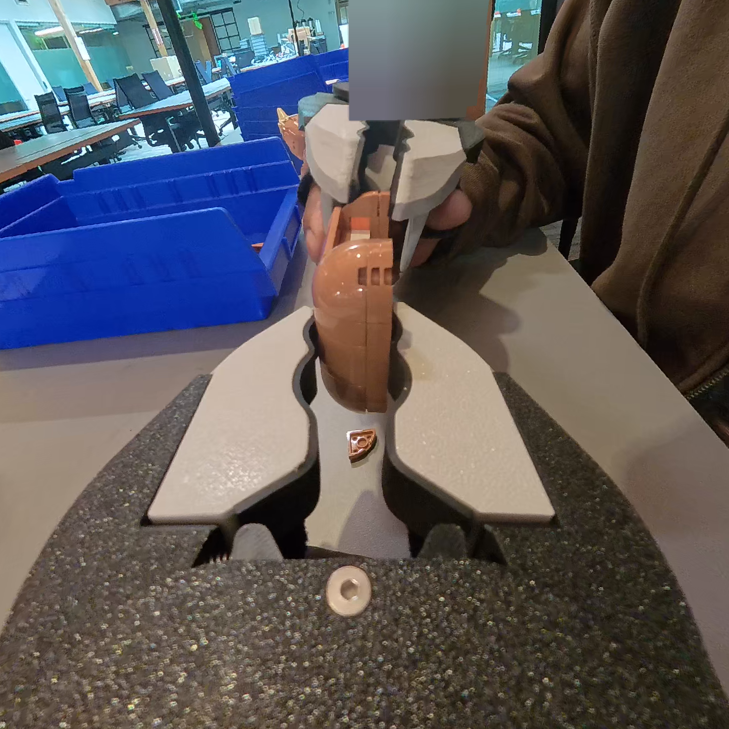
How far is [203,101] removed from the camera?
1.276 metres

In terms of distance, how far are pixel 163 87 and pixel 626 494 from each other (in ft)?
18.749

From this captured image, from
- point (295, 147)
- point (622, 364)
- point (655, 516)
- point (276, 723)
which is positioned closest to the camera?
point (276, 723)

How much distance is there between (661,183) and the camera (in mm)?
210

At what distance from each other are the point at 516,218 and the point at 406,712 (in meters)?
0.349

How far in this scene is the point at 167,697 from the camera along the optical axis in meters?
0.043

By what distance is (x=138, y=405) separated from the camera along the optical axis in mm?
258

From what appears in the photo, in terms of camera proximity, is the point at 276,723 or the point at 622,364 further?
the point at 622,364

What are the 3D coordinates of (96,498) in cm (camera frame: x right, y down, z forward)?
(-4.7, 2.3, 6.6)

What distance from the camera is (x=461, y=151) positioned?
14.5 centimetres

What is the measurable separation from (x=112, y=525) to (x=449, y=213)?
19.4cm

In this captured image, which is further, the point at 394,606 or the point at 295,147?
the point at 295,147

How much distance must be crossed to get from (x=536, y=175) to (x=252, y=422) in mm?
333

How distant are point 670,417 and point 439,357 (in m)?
0.174

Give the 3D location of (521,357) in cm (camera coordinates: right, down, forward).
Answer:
(10.1, -0.7, 24.6)

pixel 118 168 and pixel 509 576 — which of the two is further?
pixel 118 168

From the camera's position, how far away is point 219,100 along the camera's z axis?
423.7 cm

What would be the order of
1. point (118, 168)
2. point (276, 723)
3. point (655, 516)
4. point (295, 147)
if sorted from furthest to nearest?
point (295, 147) > point (118, 168) > point (655, 516) > point (276, 723)

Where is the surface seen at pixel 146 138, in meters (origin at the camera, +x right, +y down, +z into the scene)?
(-2.362, -2.457, 3.760)

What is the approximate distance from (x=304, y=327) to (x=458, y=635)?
8.2cm

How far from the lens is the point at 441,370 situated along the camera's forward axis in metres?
0.096

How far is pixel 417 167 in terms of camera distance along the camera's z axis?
0.410 ft

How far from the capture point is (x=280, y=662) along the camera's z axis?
4.6 centimetres
